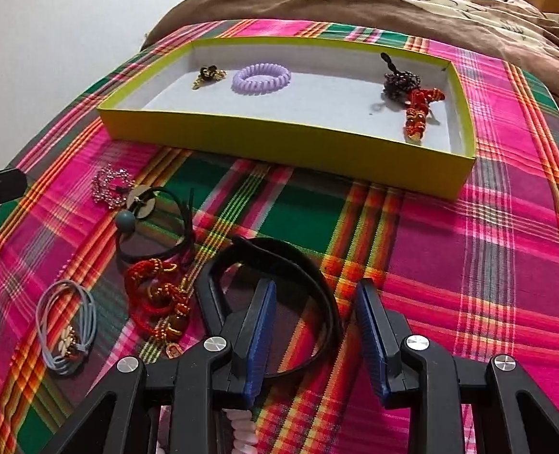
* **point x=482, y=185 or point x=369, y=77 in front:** Point x=482, y=185
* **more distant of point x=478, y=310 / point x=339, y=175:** Point x=339, y=175
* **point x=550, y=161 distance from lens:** 16.1 cm
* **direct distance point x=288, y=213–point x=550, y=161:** 21.9 cm
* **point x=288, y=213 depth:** 15.8 cm
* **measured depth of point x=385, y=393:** 6.5 cm
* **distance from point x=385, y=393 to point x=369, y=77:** 25.7 cm
